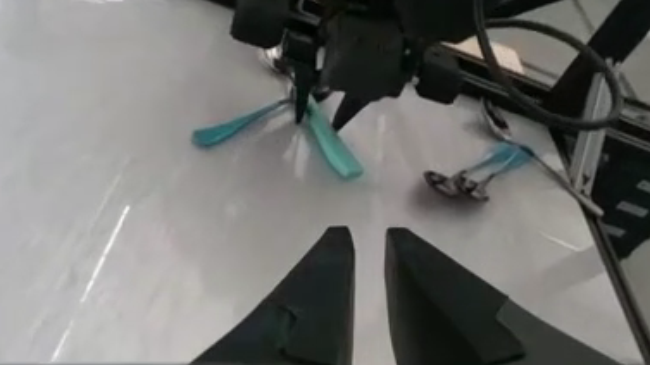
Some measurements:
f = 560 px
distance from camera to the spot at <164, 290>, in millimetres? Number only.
334

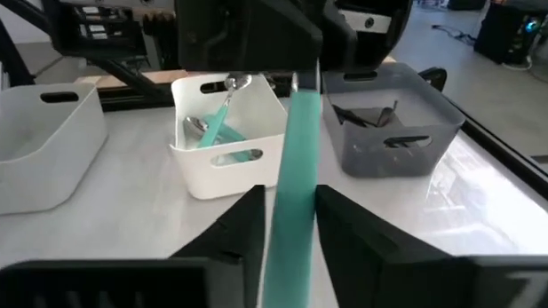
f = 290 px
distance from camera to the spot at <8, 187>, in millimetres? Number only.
302

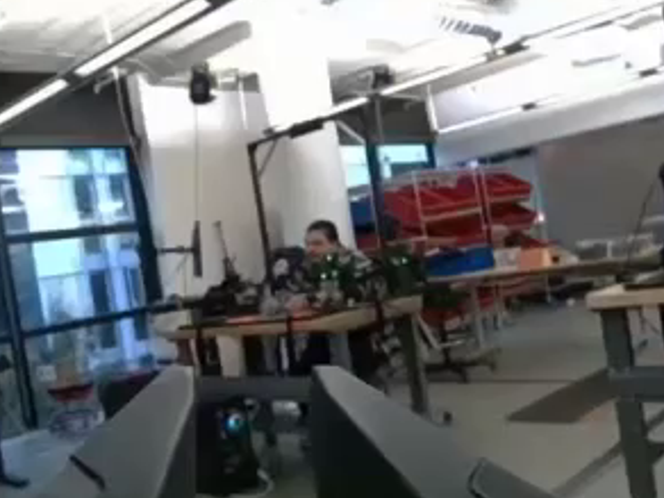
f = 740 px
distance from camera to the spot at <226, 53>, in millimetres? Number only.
5512

